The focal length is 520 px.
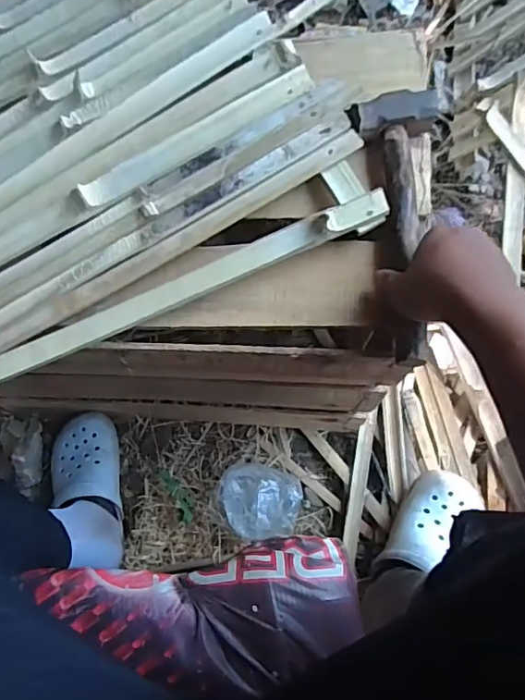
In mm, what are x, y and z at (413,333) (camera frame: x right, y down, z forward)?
(130, -5, 507)

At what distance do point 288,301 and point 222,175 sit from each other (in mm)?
145

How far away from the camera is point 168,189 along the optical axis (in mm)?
569

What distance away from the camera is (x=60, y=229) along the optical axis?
55.9cm

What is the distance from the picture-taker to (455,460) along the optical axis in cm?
82.6

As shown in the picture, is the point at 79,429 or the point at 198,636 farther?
the point at 79,429

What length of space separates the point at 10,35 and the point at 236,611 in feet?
2.318

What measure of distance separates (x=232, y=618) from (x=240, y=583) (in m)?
0.041

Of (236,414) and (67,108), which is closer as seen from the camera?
(67,108)

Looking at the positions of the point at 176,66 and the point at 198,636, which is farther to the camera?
the point at 176,66

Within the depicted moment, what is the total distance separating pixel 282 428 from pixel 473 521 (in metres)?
0.339

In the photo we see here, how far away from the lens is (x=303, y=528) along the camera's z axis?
81.5 centimetres

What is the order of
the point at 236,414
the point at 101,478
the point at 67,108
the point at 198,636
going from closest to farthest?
the point at 198,636 < the point at 67,108 < the point at 101,478 < the point at 236,414

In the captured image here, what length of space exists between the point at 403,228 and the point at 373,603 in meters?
0.509

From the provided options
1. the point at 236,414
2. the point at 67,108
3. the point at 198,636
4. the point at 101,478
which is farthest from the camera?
the point at 236,414

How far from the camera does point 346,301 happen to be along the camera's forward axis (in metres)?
0.556

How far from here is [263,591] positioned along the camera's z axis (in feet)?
1.801

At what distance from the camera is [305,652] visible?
52.0cm

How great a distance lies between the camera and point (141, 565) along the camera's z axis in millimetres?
731

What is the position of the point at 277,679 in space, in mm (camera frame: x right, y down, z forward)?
(18, 356, 505)

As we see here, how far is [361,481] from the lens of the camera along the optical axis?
2.667ft

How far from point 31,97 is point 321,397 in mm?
487

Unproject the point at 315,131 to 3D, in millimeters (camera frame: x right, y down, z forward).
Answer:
(44, -202, 591)
